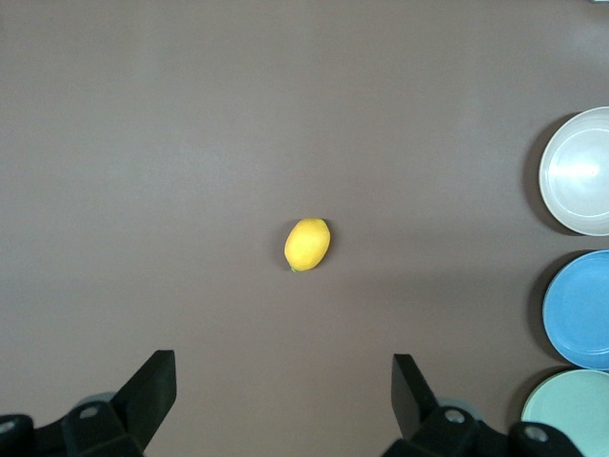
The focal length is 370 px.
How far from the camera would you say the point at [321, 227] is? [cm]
56.2 cm.
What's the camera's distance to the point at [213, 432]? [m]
0.637 m.
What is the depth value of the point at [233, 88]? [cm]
58.6 cm.
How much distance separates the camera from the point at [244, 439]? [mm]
637 mm.
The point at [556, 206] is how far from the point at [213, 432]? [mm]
682 mm.
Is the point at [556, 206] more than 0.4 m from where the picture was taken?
Yes.
